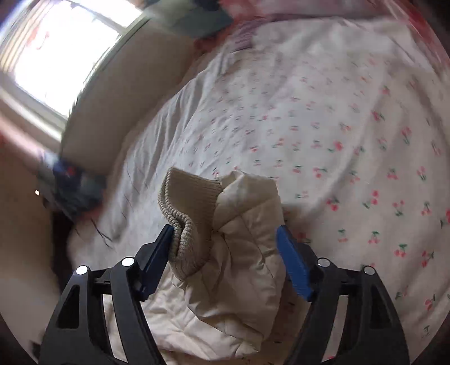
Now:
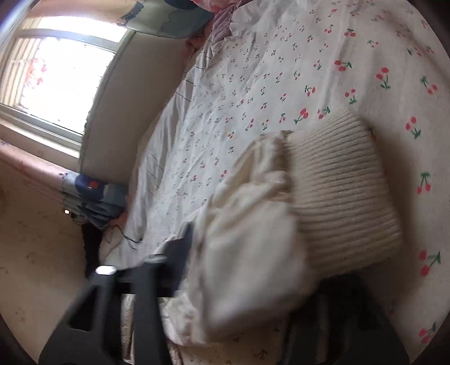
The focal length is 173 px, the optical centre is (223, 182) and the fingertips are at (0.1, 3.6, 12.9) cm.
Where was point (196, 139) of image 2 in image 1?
[205, 144]
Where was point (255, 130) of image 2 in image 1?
[285, 149]
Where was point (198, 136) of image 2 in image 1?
[208, 141]
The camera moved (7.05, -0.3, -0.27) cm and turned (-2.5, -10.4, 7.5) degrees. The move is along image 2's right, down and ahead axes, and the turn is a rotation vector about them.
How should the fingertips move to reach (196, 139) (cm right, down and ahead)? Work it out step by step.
In image 1: (205, 144)
Lens distortion: small
Corrected for the turn = (205, 144) rotated by (2.5, 10.4, -7.5) degrees = (231, 137)
Disparity in x = 231 - 196 = 35 px
Pixels from centre = 231 - 223 = 8 px
Depth = (focal length * move right - pixels from centre * move ahead) / disparity = (173 * 7.05 - 8 * (-0.27)) / 35 = (1219.65 - (-2.16)) / 35 = 1221.81 / 35 = 34.9 cm
Right of the camera ~ -5.7 cm
Down from the camera ~ -9.0 cm
Offset = (right, down, depth) - fingertips = (-5.7, -9.0, 34.9) - (0.1, 3.6, 12.9) = (-5.8, -12.6, 22.0) cm
Between the fingers? no
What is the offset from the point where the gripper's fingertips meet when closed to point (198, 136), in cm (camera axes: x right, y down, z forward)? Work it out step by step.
In image 1: (208, 141)
Lens distortion: small
Corrected for the turn = (208, 141) rotated by (2.5, 10.4, -7.5) degrees = (234, 133)
Disparity in x = 234 - 198 = 36 px
Pixels from centre = 234 - 223 = 11 px
Depth = (focal length * move right - pixels from centre * move ahead) / disparity = (173 * 7.05 - 11 * (-0.27)) / 36 = (1219.65 - (-2.97)) / 36 = 1222.62 / 36 = 34.0 cm
Right of the camera ~ -5.2 cm
Down from the camera ~ -9.4 cm
Offset = (right, down, depth) - fingertips = (-5.2, -9.4, 34.0) - (0.1, 3.6, 12.9) = (-5.3, -13.0, 21.1) cm
Between the fingers? no
